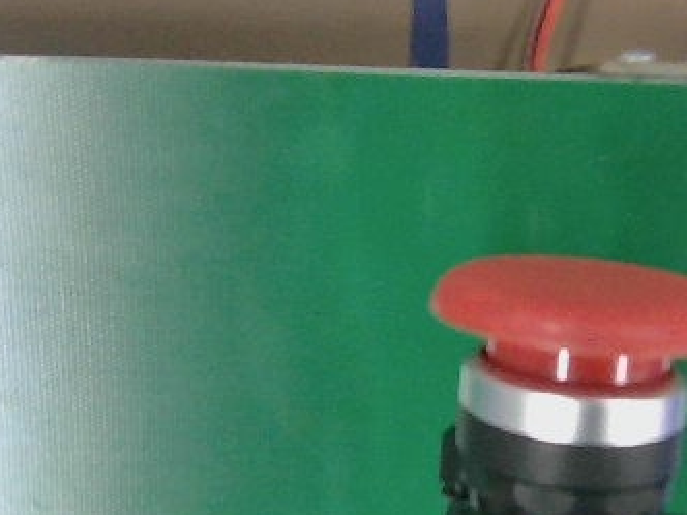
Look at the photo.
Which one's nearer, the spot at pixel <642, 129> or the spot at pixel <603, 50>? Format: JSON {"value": "spot at pixel <642, 129>"}
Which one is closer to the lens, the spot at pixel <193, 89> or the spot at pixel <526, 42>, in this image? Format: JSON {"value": "spot at pixel <193, 89>"}
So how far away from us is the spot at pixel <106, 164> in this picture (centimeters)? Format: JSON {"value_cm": 19.0}
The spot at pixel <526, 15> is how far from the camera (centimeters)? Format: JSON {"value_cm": 25.2}
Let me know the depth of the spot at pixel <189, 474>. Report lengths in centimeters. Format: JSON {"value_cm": 20.0}
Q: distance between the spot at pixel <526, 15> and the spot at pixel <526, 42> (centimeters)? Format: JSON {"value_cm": 0.7}
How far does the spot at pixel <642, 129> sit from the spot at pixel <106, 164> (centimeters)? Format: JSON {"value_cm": 10.3}
